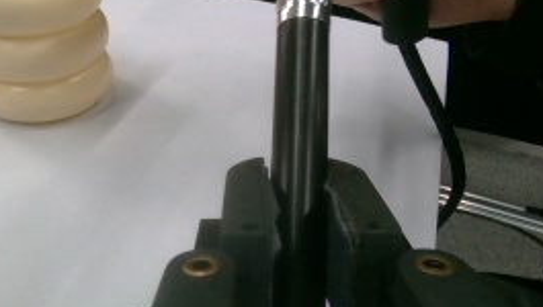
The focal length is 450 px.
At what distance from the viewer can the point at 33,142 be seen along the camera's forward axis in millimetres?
290

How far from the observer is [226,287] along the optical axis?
63mm

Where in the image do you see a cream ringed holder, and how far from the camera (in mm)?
[25,35], 264 mm

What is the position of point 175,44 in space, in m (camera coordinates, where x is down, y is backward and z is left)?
(-0.106, -0.429, 0.094)

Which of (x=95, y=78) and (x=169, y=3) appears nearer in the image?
(x=95, y=78)

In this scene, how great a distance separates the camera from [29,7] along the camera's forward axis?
253mm

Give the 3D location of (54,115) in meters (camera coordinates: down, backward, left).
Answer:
(-0.026, -0.300, 0.150)

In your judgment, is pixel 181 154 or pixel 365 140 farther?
pixel 365 140

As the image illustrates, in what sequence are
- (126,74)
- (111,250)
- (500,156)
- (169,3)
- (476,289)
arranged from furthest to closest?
(500,156) > (169,3) > (126,74) > (111,250) > (476,289)

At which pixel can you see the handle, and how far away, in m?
(298, 127), 0.089 m

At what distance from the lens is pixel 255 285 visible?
0.074 metres

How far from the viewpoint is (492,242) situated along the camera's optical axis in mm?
1000

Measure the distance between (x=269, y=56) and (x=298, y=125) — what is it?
0.355m

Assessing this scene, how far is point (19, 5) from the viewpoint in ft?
0.822

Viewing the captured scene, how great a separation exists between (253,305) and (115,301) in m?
0.159

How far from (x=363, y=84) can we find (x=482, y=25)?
0.148m

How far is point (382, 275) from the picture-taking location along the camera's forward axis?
0.074m

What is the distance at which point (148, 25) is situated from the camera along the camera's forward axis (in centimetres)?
45.5

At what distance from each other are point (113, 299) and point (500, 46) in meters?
0.260
